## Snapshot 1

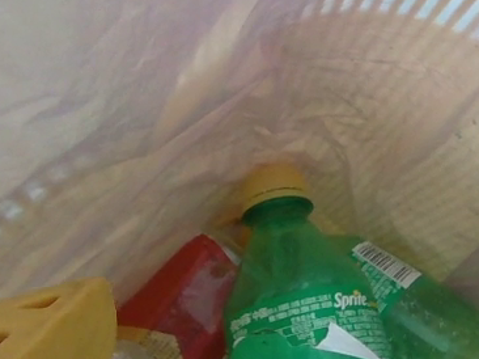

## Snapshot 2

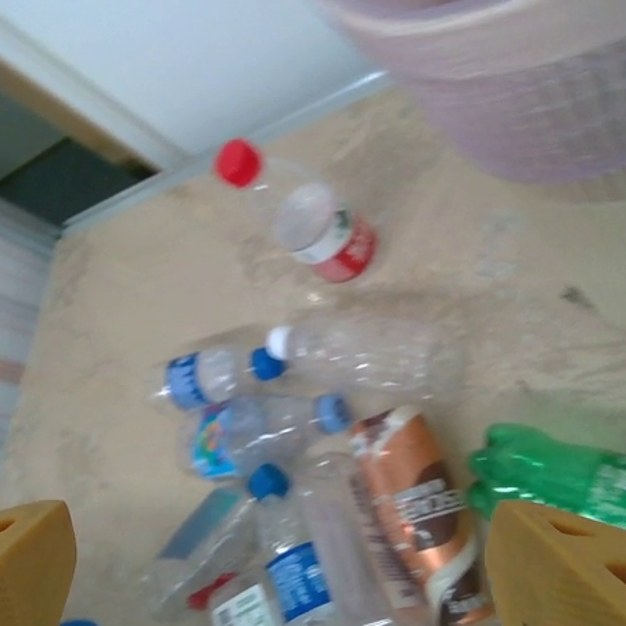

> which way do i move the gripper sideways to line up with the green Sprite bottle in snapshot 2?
Right
